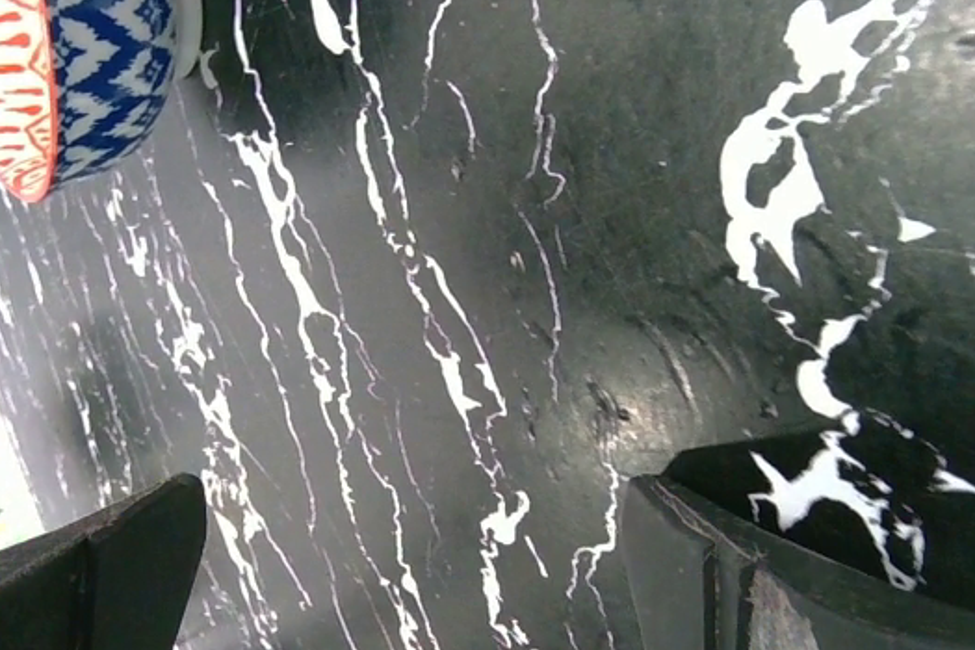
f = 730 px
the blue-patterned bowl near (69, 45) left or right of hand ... left
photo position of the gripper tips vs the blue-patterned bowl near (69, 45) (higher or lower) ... lower
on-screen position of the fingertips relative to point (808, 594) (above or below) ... above
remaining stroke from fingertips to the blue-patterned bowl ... 99 mm
